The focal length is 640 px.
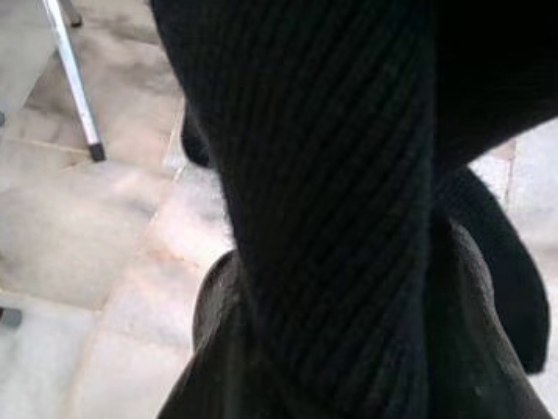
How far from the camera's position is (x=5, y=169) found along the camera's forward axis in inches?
44.49

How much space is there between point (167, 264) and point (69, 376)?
219 millimetres

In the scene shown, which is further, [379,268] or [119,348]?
[119,348]

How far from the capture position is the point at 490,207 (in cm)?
11.4

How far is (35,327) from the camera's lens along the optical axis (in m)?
0.915

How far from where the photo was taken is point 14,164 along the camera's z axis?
1138 mm

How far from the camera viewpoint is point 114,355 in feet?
2.898

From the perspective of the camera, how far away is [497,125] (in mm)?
72

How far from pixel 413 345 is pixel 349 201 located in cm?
1.4

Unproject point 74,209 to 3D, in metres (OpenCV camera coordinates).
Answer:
(-0.341, 0.001, 1.064)

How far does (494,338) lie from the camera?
6.6 centimetres

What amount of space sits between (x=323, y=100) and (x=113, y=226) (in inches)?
40.07

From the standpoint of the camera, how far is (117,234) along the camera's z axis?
40.35 inches

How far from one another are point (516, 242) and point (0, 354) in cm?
91.0

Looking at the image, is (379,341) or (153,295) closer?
(379,341)

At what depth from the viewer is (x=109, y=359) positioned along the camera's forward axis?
88.0 cm

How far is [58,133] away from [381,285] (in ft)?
3.991

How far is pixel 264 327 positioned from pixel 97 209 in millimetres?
1046

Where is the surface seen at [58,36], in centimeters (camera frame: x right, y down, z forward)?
(-36.1, -28.3, 105.9)

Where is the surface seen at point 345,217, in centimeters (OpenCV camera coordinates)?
(0.6, 0.1, 5.6)

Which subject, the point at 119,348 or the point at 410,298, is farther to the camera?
the point at 119,348
